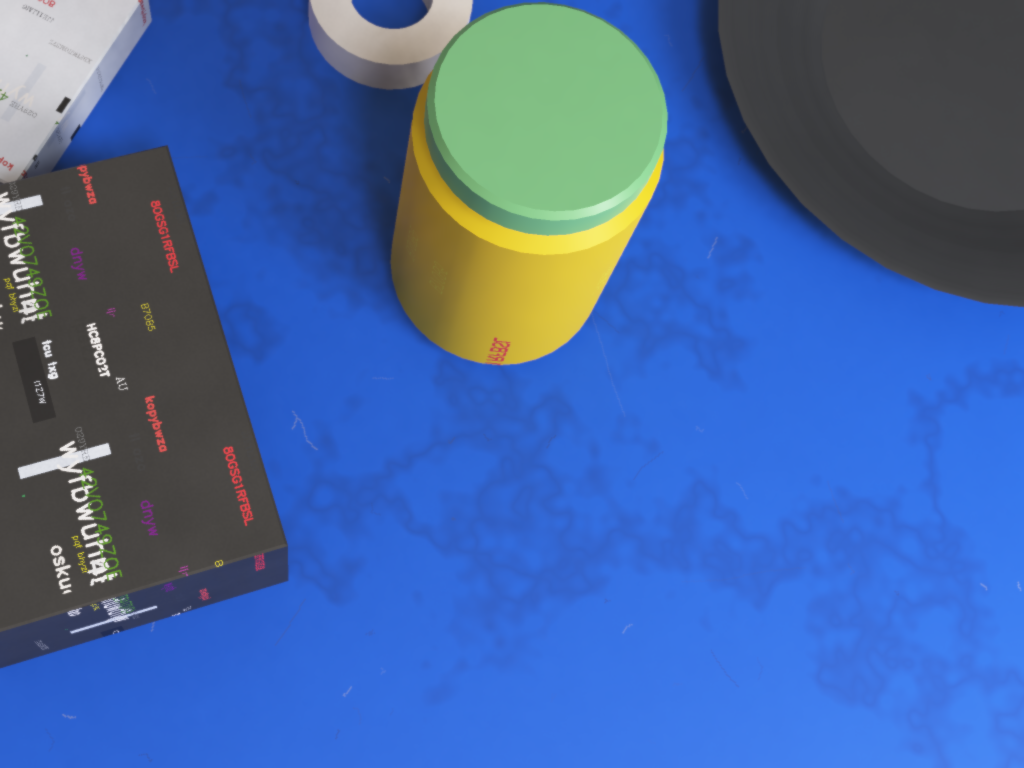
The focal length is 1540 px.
Please compute the straight-line distance between the spot at pixel (57,694) and the jar near (524,179). Answer in inches. 9.1 inches.
Tell me how far it is between the spot at pixel (980,273) and the spot at pixel (577,632). Answer in inches. 8.1 inches.
Verify: the jar near (524,179) has smaller depth from the camera than the spot at pixel (980,273). (Y/N) Y.
Check if the spot at pixel (646,240) is closer to camera than the spot at pixel (57,694). (Y/N) N.
Distance of the spot at pixel (418,34) from camera < 32 inches? (Y/N) Y.
Camera distance of the spot at pixel (920,221)? Answer in inches. 23.3 inches.
Quick one: depth of the spot at pixel (594,8)? Answer in inches. 24.1 inches.
what is distance of the spot at pixel (577,632) to the camera
Answer in inches. 21.0 inches.
